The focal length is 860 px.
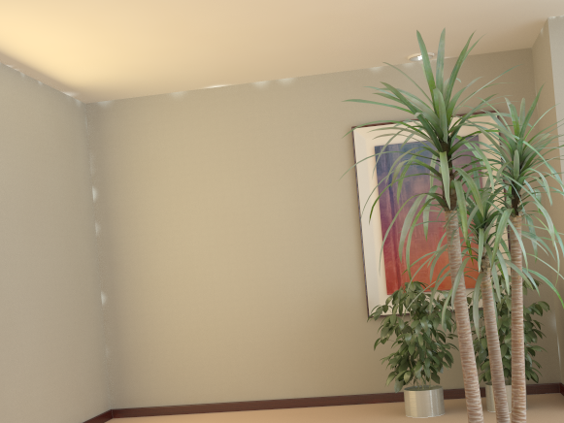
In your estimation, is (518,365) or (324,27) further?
(324,27)

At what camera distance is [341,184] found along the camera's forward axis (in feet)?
25.8

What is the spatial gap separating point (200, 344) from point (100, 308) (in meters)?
1.03

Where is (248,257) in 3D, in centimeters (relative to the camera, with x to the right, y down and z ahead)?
(-32, 43, 796)

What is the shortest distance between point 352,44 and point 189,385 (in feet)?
11.3

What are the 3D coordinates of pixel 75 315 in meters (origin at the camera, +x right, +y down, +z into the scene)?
(-1.83, 0.92, 7.49)

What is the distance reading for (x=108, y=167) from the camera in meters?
8.23

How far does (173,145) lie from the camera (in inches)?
320

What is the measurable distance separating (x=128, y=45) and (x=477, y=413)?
437 cm

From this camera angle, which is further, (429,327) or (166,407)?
(166,407)

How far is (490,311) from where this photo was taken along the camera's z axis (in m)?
3.16

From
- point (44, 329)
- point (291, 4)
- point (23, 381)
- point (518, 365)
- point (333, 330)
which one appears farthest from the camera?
point (333, 330)

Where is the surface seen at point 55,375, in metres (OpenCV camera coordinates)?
(-1.87, 1.36, 6.95)

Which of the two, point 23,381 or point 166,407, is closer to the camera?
point 23,381

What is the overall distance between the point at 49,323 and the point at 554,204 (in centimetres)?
427

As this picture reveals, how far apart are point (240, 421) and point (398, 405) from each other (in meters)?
1.41

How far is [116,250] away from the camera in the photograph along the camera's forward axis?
8.17m

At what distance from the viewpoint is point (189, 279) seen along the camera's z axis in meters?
8.04

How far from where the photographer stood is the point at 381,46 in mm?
7167

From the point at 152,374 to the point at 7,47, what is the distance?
132 inches

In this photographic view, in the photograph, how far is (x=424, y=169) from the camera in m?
7.72

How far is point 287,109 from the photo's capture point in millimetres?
7992

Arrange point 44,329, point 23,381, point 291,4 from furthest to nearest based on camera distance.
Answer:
1. point 44,329
2. point 23,381
3. point 291,4
